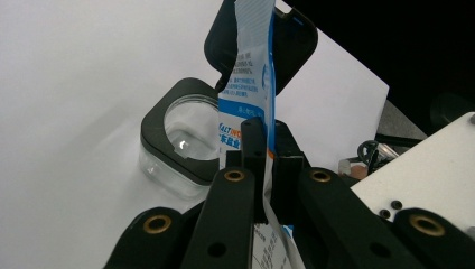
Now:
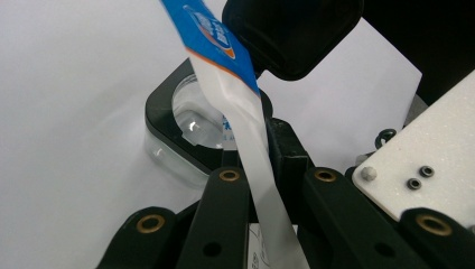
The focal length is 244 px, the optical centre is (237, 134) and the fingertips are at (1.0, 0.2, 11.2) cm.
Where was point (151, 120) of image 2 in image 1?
[147, 138]
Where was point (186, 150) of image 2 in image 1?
[179, 163]
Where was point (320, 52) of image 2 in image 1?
[288, 72]
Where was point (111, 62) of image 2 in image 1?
[105, 89]
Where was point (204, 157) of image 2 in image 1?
[196, 169]
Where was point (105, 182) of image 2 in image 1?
[103, 199]
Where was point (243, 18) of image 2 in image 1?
[222, 48]
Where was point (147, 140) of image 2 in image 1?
[141, 158]
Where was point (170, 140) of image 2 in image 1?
[164, 155]
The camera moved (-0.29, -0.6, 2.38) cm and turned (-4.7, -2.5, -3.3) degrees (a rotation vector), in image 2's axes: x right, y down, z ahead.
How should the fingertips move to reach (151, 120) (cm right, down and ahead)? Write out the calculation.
Match in image 1: (147, 138)
Lens distortion: small
With the camera's turn undone = (147, 138) rotated by (4.7, 2.5, 3.3) degrees = (159, 113)
Parallax in x = 159 - 151 = 8 px, too small to triangulate
Depth by eye: about 14.6 cm
Right of the camera = (x - centre x) * depth / focal length = (151 - 237) * 14.6 / 244 = -5.1 cm
Down from the camera = (y - centre y) * depth / focal length = (120 - 134) * 14.6 / 244 = -0.8 cm
Offset = (right, down, depth) - fingertips = (-5.1, -0.8, 14.6) - (1.0, 0.2, 11.2) = (-6.1, -1.0, 3.4) cm
Would the fingertips close on that exact spot? no
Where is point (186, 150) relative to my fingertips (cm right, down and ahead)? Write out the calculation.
Match in image 1: (179, 163)
Lens distortion: small, but the parallax is too slight for a reliable depth
Depth by eye: about 14.8 cm
Right of the camera = (x - centre x) * depth / focal length = (186 - 237) * 14.8 / 244 = -3.1 cm
Down from the camera = (y - centre y) * depth / focal length = (150 - 134) * 14.8 / 244 = 1.0 cm
Offset = (right, down, depth) - fingertips = (-3.1, 1.0, 14.8) - (1.0, 0.2, 11.2) = (-4.1, 0.8, 3.6) cm
Would the fingertips close on that exact spot? no
